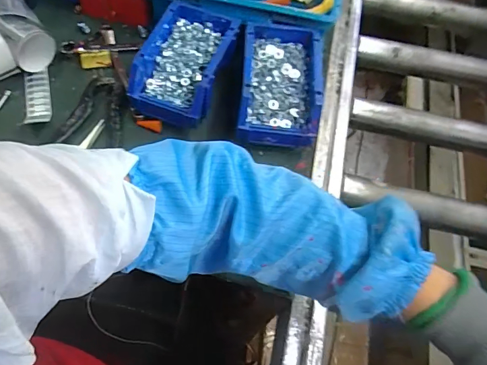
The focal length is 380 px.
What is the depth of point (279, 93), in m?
0.48
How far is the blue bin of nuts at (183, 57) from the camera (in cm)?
52.6
